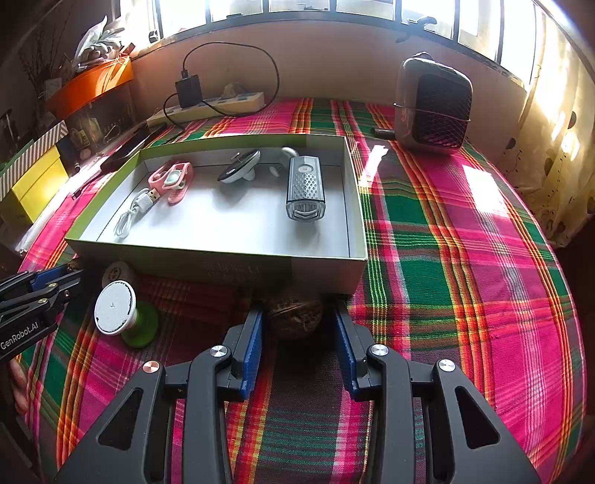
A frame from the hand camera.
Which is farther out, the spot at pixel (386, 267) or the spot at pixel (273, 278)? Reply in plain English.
Between the spot at pixel (386, 267) and the spot at pixel (273, 278), the more distant from the lens is the spot at pixel (386, 267).
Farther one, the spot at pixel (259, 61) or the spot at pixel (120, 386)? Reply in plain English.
Between the spot at pixel (259, 61) and the spot at pixel (120, 386), the one lying at greater depth is the spot at pixel (259, 61).
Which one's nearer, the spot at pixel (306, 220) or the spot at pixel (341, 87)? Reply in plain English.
Measured from the camera, the closer of the spot at pixel (306, 220) and the spot at pixel (341, 87) is the spot at pixel (306, 220).
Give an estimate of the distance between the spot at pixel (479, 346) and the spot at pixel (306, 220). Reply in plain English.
The distance from the spot at pixel (479, 346) to the spot at pixel (306, 220) is 155 millimeters.
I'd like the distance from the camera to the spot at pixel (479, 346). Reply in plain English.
The spot at pixel (479, 346) appears at a camera distance of 103 millimeters.
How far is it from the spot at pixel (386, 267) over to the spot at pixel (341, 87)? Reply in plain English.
The real-world distance between the spot at pixel (386, 267) and the spot at pixel (341, 87) is approximately 449 millimeters.
